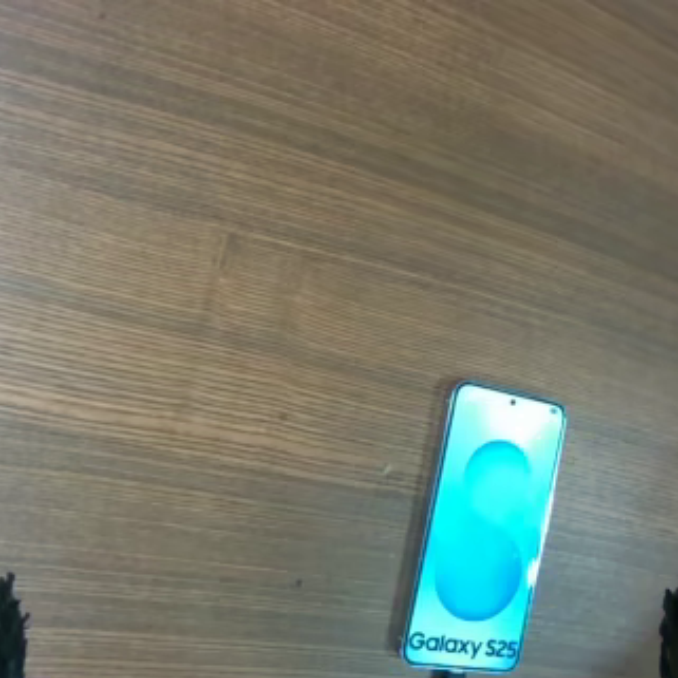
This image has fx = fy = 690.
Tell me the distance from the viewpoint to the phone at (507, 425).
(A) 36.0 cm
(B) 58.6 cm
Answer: (A)
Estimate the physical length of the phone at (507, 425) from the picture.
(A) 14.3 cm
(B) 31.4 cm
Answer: (A)
